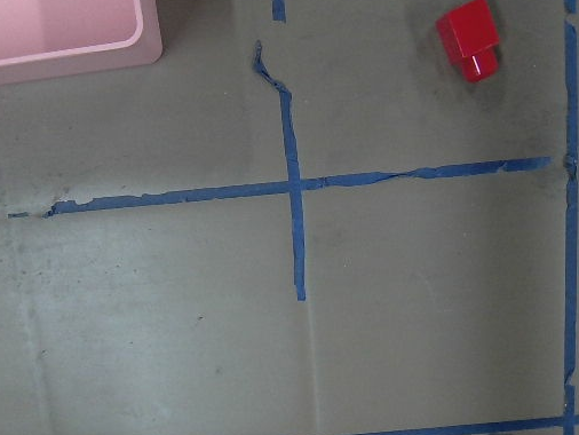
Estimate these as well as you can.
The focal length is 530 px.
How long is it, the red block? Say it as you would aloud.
Six centimetres
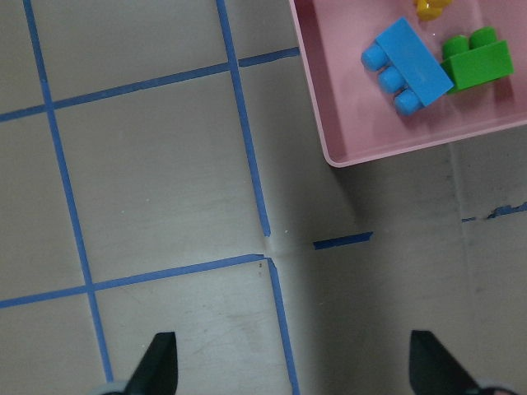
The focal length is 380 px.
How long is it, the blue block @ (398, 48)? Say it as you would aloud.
Nine centimetres
